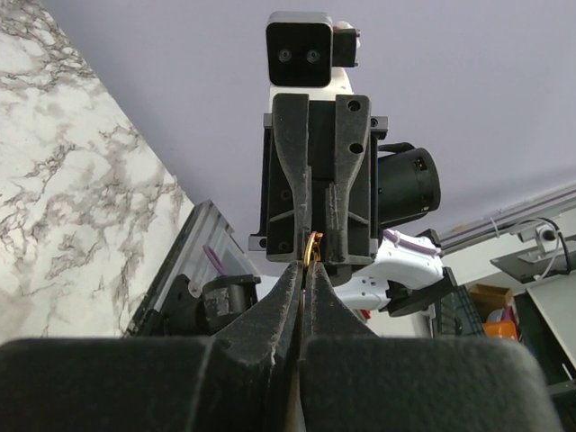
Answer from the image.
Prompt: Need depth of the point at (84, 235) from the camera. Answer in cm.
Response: 51.2 centimeters

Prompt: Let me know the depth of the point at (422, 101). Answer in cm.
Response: 66.2 centimeters

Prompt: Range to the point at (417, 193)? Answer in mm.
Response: 306 millimeters

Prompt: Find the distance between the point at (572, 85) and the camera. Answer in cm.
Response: 61.7 centimeters

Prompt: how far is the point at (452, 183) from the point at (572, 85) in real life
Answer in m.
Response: 0.258 meters

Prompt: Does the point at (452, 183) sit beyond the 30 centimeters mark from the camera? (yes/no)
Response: Yes

